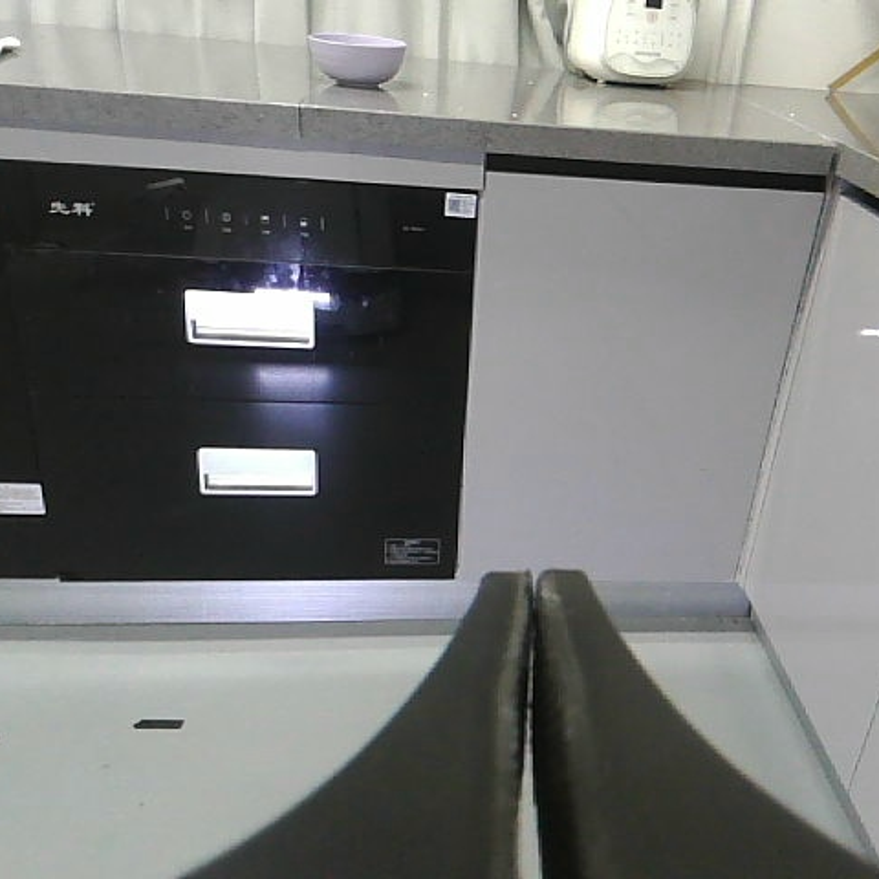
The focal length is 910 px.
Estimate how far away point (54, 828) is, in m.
1.13
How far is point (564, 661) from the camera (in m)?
0.10
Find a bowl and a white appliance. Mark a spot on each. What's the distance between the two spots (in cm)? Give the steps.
Bowl: at (358, 59), depth ≈ 122.6 cm
White appliance: at (621, 41), depth ≈ 151.3 cm
Gap in the image plane ≈ 40.2 cm
Depth gap = 151.3 − 122.6 = 28.7 cm
Straight-line distance = √(gap in the image plane² + depth gap²) = √(40.2² + 28.7²) = 49.4 cm
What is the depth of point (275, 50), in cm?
157.0
